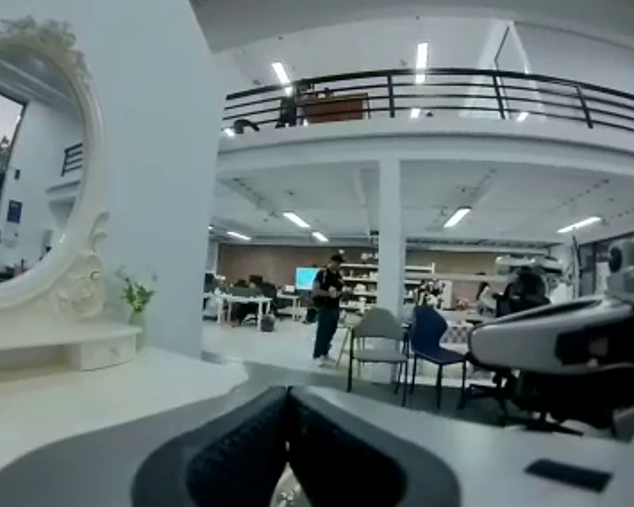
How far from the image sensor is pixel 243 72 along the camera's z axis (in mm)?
4715

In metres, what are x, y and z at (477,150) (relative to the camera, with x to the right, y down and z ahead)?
(1.787, -1.114, 2.697)

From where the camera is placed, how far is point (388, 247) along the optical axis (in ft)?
9.015

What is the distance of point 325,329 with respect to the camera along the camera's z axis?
358.2cm

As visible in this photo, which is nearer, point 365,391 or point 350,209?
point 365,391

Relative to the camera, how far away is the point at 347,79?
3294mm

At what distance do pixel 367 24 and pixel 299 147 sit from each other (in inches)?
113.40

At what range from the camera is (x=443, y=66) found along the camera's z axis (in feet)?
14.442

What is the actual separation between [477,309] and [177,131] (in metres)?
3.299

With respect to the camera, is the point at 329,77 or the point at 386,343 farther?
the point at 329,77

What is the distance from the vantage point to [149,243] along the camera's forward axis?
2.713 feet

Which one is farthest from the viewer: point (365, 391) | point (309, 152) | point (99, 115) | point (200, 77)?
point (309, 152)

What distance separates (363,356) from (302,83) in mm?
3531

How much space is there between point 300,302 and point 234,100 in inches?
149.23

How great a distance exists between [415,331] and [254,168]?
2550 millimetres

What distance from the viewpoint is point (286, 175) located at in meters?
3.567

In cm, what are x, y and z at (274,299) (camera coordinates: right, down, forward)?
(-83.9, 91.0, 524.4)

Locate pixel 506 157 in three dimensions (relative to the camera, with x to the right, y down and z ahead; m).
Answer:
(2.119, -1.041, 2.644)

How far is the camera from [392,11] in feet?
10.653

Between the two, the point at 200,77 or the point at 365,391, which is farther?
the point at 365,391

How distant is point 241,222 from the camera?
5.108 metres

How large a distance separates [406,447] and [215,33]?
18.399 ft

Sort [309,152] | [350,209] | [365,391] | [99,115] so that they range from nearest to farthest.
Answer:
[99,115]
[365,391]
[309,152]
[350,209]
